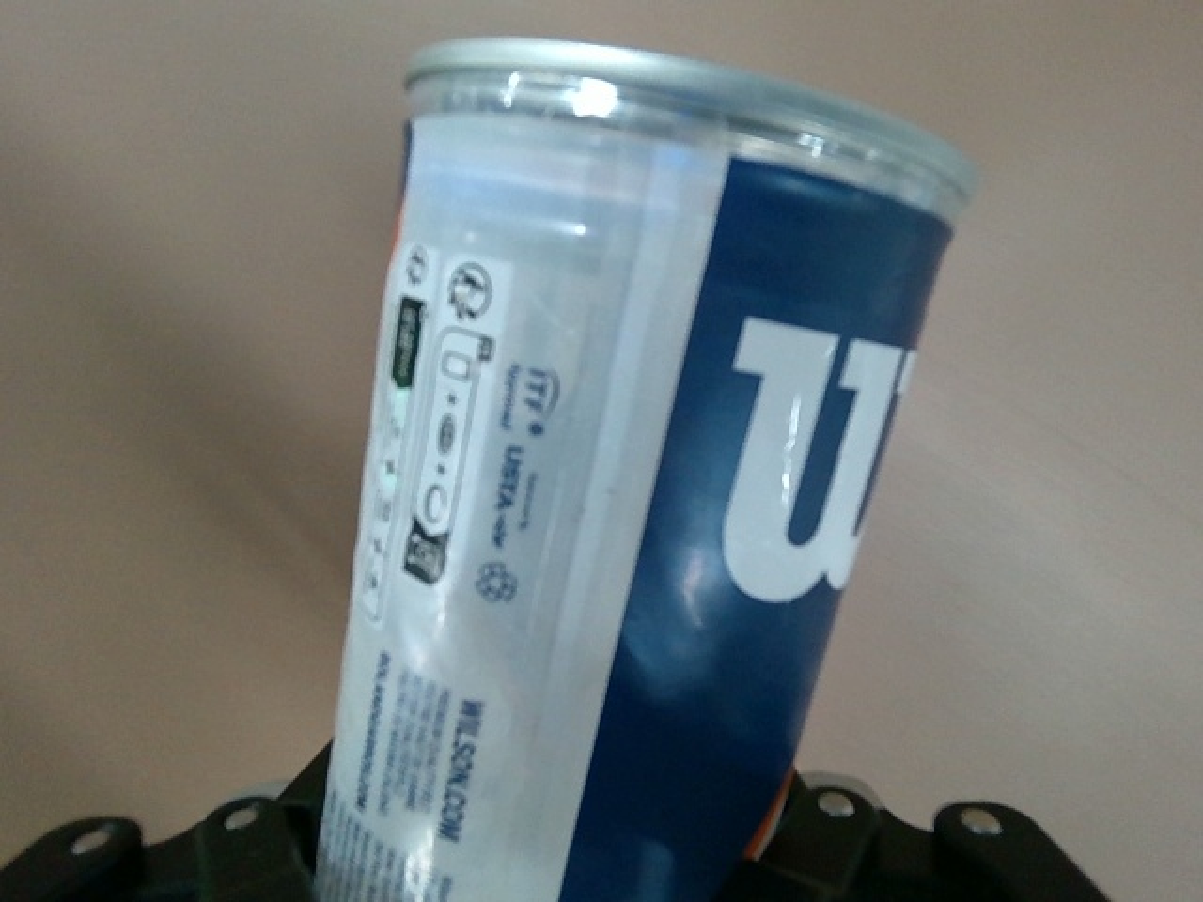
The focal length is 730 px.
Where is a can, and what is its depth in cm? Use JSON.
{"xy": [662, 271], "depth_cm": 8.1}
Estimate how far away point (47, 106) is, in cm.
29.8
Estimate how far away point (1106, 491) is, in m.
0.246
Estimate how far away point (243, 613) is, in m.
0.327
